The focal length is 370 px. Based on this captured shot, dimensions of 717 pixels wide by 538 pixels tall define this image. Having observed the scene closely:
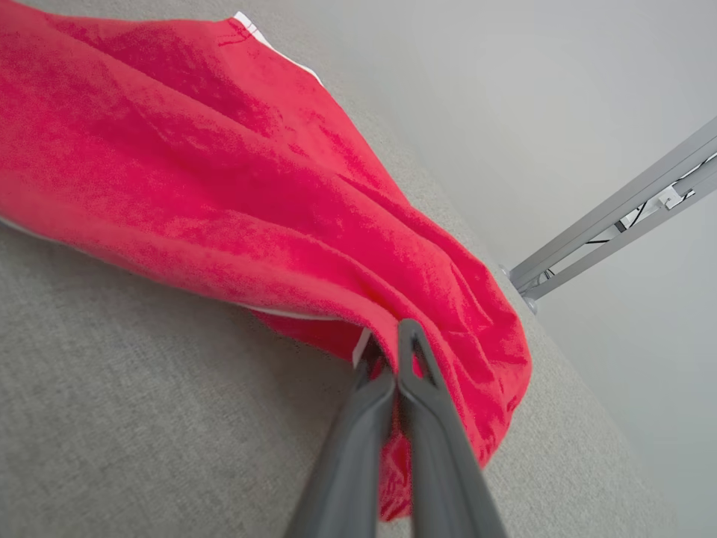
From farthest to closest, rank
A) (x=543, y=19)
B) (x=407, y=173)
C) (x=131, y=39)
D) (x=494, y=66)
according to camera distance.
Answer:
(x=494, y=66)
(x=543, y=19)
(x=407, y=173)
(x=131, y=39)

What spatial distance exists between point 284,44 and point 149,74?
0.633 ft

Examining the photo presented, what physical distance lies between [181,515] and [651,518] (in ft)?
1.038

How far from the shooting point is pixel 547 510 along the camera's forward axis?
0.591ft

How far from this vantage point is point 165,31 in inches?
7.84

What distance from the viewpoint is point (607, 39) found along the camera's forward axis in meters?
0.455

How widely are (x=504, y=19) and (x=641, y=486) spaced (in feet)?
1.961

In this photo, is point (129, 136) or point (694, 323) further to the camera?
point (694, 323)

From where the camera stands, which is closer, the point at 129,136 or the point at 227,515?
the point at 227,515

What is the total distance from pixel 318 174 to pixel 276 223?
27 mm

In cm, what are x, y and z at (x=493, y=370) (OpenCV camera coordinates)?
(5.6, 4.3, 14.7)

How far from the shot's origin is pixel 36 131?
14.7 cm

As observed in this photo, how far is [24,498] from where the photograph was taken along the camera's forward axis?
9.7cm

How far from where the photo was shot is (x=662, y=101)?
42.8 centimetres

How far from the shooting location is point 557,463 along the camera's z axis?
208 mm

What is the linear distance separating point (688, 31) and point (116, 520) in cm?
64.1

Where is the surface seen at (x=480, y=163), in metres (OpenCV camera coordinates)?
(0.199, -0.172, 0.601)

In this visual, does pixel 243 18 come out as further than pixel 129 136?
Yes

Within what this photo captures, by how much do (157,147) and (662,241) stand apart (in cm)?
57.1

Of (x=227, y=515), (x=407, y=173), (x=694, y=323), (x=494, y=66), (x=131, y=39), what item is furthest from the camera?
(x=494, y=66)

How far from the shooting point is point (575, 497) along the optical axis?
19.9cm

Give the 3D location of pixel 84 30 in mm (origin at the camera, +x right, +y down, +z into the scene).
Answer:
(-125, -109, 182)

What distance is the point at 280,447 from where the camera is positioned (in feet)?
0.435
